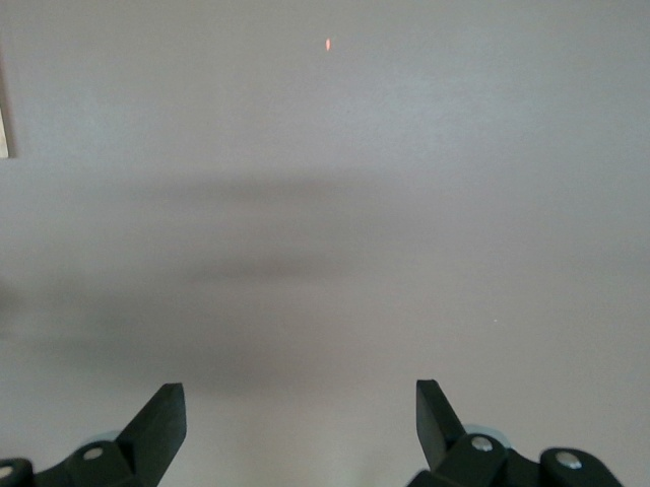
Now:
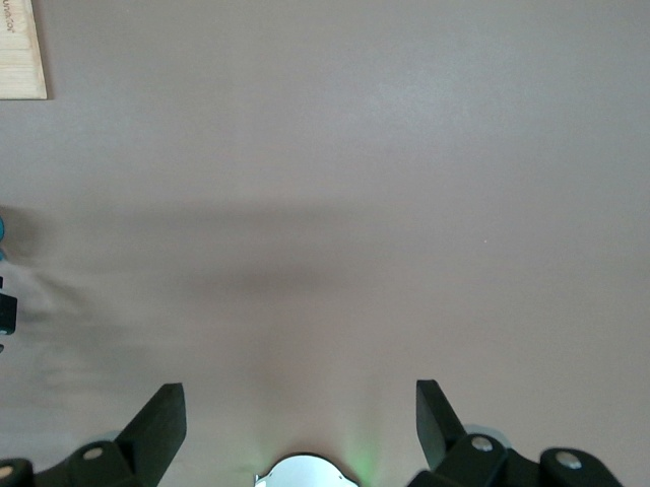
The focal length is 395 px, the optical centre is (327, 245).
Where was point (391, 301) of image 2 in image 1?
[390, 382]
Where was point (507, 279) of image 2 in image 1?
[517, 361]
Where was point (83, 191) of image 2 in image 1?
[50, 257]
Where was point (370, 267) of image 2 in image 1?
[367, 345]
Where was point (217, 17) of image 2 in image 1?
[200, 74]
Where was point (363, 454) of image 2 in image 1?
out of view
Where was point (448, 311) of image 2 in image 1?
[452, 393]
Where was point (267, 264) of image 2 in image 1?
[254, 340]
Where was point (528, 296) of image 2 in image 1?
[540, 379]
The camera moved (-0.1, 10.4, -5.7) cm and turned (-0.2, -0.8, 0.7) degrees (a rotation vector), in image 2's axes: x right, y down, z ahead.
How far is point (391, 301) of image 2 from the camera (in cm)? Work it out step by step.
Match in image 1: (390, 382)
Lens distortion: small
Without the rotation = (390, 382) rotated by (0.2, 0.8, -0.7) degrees = (397, 380)
Parallax in y = 380 - 301 = 79 px
Pixels from centre = 380 - 245 = 135 px
Depth = (focal length · move down - pixels from centre · move ahead) / parallax = (395 · 10.4 - 135 · (-5.7)) / 79 = (4108 - (-769.5)) / 79 = 4877.5 / 79 = 61.7 cm
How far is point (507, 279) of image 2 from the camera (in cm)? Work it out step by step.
Match in image 1: (517, 361)
Lens distortion: small
Without the rotation = (517, 361) rotated by (0.2, 0.8, -0.7) degrees = (525, 358)
Parallax in y = 358 - 279 = 79 px
Pixels from centre = 358 - 245 = 113 px
Depth = (focal length · move down - pixels from centre · move ahead) / parallax = (395 · 10.4 - 113 · (-5.7)) / 79 = (4108 - (-644.1)) / 79 = 4752.1 / 79 = 60.2 cm
